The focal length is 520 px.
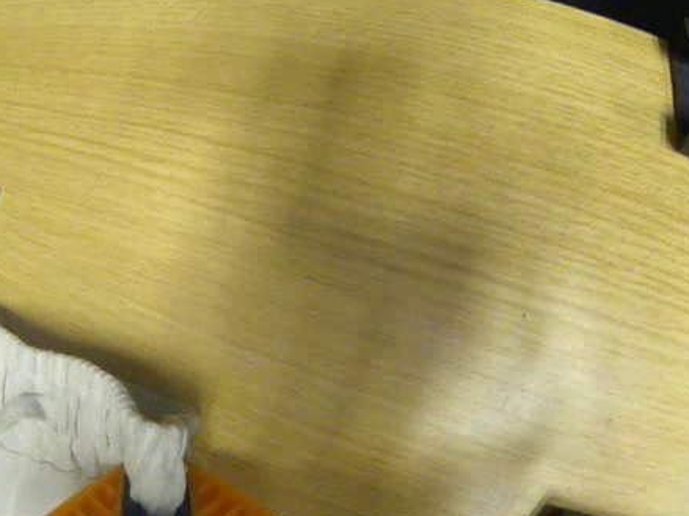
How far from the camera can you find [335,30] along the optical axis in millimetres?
166

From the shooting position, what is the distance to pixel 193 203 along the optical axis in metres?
0.16

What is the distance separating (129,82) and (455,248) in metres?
0.13

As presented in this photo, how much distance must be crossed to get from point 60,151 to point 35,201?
25mm

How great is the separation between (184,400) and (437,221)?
96mm

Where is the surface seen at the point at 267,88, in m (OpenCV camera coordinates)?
(-0.022, -0.064, 0.165)

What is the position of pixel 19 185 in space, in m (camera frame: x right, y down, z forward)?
(-0.124, -0.036, 0.173)

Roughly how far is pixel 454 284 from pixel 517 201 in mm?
34

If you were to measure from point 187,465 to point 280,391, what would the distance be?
0.117 ft

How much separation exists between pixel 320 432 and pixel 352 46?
13.8 cm

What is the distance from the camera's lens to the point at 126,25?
0.18 m

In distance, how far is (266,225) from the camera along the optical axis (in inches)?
6.12

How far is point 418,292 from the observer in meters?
0.15

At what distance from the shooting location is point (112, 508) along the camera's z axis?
9.9 centimetres

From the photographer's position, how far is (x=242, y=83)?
167 millimetres

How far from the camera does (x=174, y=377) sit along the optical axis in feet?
0.49

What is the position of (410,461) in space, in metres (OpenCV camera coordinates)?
(0.023, 0.062, 0.136)

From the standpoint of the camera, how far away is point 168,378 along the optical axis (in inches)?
5.86
